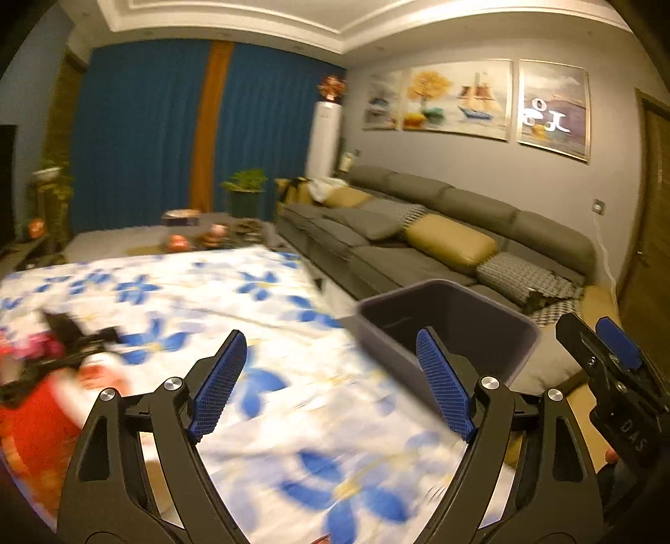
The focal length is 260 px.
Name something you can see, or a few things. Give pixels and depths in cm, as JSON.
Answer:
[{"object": "flowered cloth", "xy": [293, 402], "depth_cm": 23.5}]

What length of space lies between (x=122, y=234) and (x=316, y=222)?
7.518 ft

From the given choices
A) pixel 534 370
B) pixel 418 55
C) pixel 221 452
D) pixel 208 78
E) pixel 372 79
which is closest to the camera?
pixel 221 452

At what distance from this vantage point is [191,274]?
0.439 metres

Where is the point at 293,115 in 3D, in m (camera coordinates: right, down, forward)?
(-0.512, -2.015, 2.955)

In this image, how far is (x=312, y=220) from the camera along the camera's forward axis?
6.862 ft

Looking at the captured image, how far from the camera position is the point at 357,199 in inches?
93.17

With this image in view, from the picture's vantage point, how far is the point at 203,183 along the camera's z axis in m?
2.730

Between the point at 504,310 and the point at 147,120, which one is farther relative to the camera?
the point at 147,120

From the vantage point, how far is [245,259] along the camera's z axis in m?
0.540

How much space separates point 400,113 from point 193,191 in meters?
2.571

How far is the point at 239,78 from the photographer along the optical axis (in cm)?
238.2

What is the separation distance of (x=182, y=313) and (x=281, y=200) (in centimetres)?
248.6

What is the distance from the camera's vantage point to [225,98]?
241.5 cm

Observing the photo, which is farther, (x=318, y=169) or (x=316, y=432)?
(x=318, y=169)

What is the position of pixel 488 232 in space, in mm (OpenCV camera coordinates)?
(1116, -242, 1569)

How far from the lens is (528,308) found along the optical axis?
89.4 cm

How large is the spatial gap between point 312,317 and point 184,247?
0.907 metres
